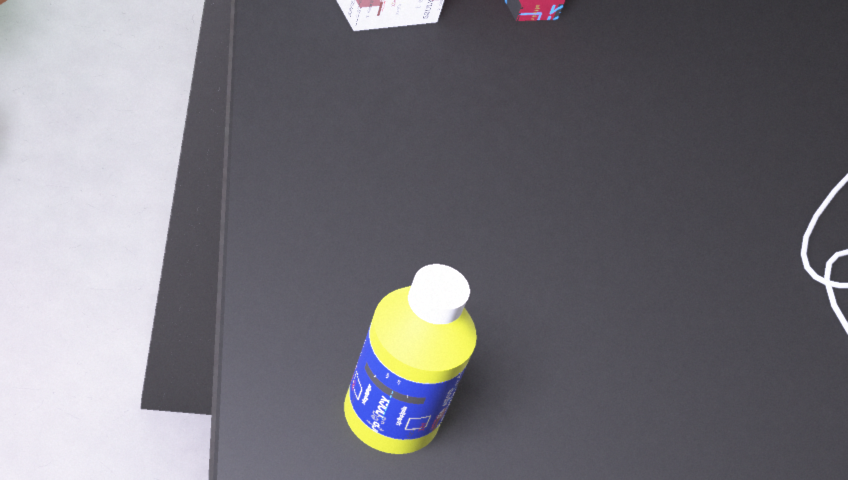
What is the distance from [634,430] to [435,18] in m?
0.375

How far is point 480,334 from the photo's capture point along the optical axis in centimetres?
87.0

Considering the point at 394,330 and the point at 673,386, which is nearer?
the point at 394,330

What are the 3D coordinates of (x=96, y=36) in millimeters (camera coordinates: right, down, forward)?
(-511, -317, 2167)

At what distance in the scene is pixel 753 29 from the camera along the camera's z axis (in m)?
1.161

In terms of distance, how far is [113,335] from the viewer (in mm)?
1804

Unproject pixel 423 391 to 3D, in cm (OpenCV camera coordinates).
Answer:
(0.0, 8.2, 75.1)

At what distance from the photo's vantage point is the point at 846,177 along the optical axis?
105.5 cm

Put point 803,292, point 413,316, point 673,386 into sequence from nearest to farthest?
1. point 413,316
2. point 673,386
3. point 803,292

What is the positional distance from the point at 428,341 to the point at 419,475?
0.325 feet

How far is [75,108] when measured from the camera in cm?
205.4

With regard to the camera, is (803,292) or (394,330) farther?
(803,292)

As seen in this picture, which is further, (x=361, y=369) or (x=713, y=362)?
(x=713, y=362)

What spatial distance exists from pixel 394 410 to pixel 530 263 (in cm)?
19.5

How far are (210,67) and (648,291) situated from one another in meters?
0.566

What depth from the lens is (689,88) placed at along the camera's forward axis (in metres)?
1.087

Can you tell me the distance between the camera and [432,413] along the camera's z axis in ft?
2.536

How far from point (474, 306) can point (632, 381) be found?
0.361ft

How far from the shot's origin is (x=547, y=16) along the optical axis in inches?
43.20

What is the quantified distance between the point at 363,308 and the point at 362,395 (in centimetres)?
9.6

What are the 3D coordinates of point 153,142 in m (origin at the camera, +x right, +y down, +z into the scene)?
(-0.399, -0.144, 2.047)

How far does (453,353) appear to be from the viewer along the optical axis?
29.14 inches

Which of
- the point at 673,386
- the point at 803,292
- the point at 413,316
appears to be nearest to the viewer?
the point at 413,316
